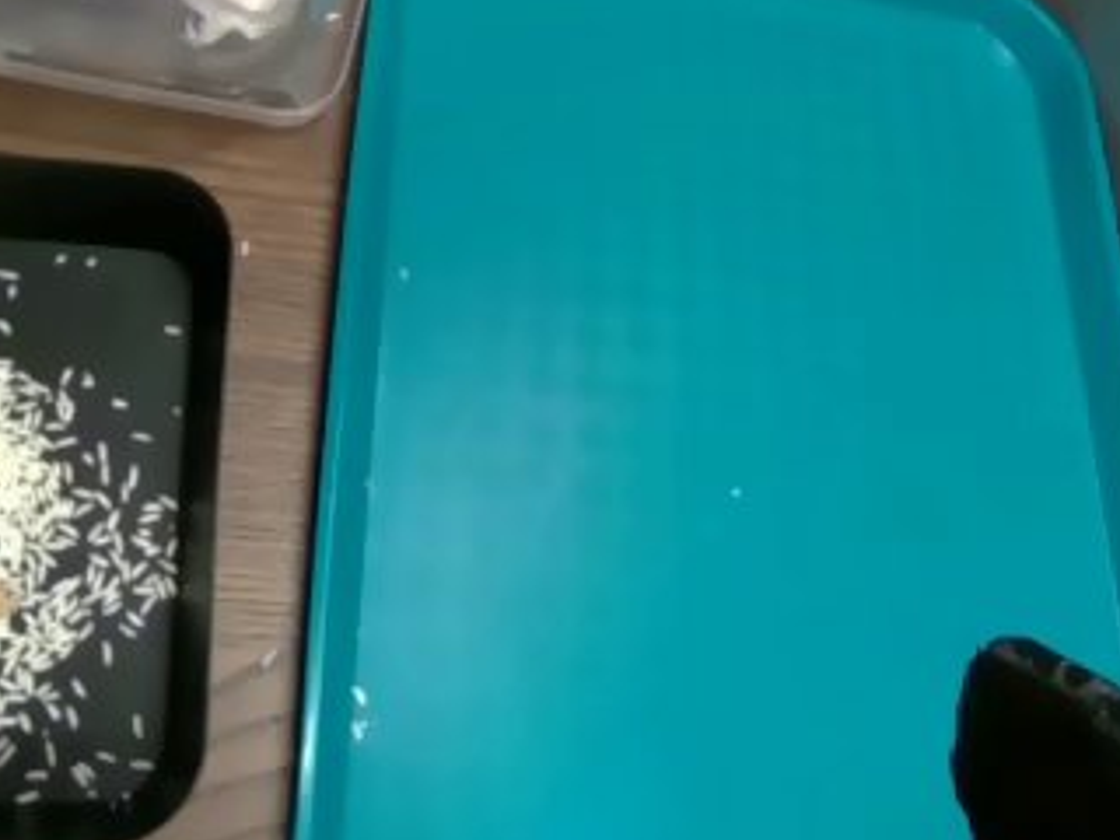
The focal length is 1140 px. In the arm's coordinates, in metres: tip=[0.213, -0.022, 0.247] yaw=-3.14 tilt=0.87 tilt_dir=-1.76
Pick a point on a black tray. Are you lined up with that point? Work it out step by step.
Black tray: at (155, 348)
Going straight down, the gripper lands at: (215, 728)
Error right in the image ≈ -0.028 m
Error up in the image ≈ 0.112 m
Image right, in the arm's axes = (cos(yaw), sin(yaw)) = (cos(-3.14), sin(-3.14)) = (-1.000, -0.002)
Image up, in the arm's axes = (-sin(yaw), cos(yaw)) = (0.002, -1.000)
Move = error right × image right + error up × image up = -0.028 × (-1.000, -0.002) + 0.112 × (0.002, -1.000) = (0.028, -0.112) m
Goal = tip + move = (0.213, -0.022) + (0.028, -0.112) = (0.241, -0.134) m
Distance to move = √(0.028² + (-0.112)²) = 0.115 m
Lined up (within 0.02 m)? 0.115 ≥ 0.02, so no
